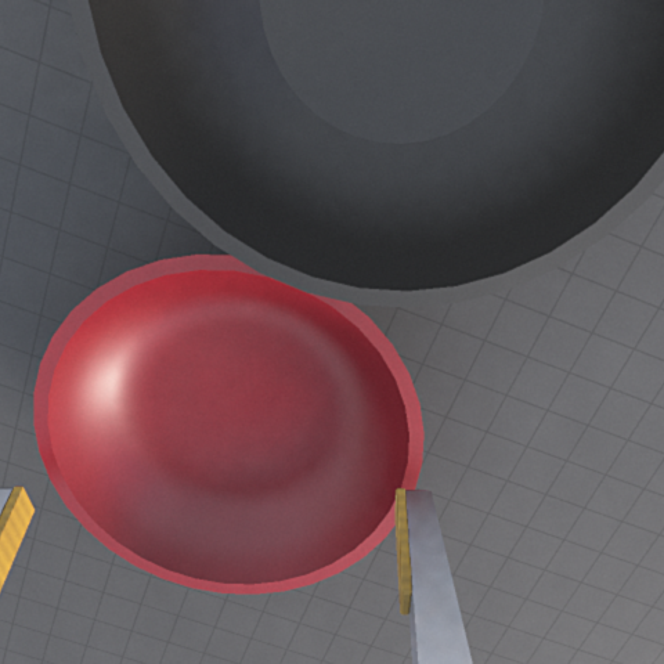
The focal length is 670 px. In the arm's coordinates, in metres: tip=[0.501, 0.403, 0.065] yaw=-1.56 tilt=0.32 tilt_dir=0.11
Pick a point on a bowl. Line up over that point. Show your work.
Bowl: at (227, 426)
Spot straight below the gripper: (233, 442)
Offset right in the image ≈ -0.001 m
Offset up in the image ≈ 0.005 m
Image right, in the arm's axes = (cos(yaw), sin(yaw)) = (cos(-1.56), sin(-1.56)) = (0.011, -1.000)
Image up, in the arm's axes = (-sin(yaw), cos(yaw)) = (1.000, 0.011)
Move = offset right × image right + offset up × image up = -0.001 × (0.011, -1.000) + 0.005 × (1.000, 0.011) = (0.005, 0.001) m
New position = tip + move = (0.501, 0.403) + (0.005, 0.001) = (0.506, 0.404) m
Distance to move = √(0.005² + 0.001²) = 0.005 m
Lined up before moving (within 0.02 m)? 0.005 < 0.02, so yes
